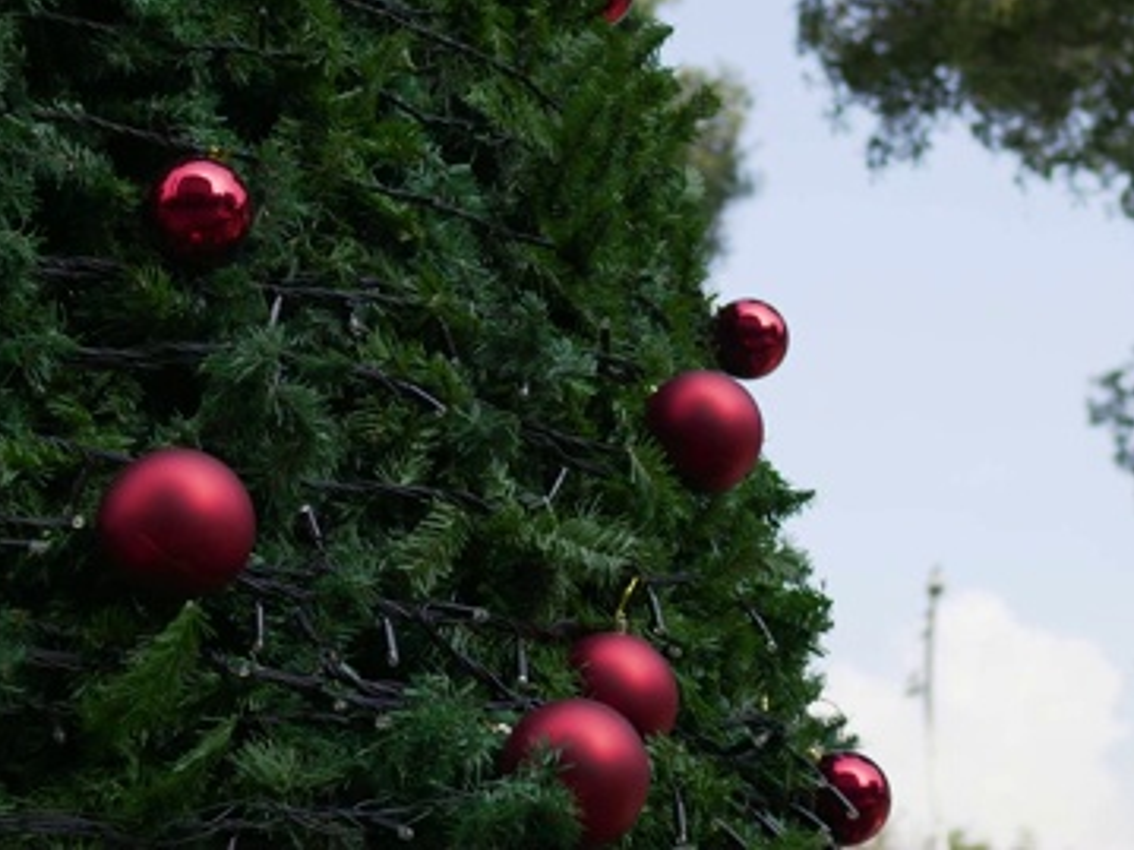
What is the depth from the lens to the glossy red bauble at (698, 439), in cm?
263.5
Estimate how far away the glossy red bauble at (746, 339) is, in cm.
309.4
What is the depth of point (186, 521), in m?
2.102
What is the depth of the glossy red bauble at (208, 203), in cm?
230.9
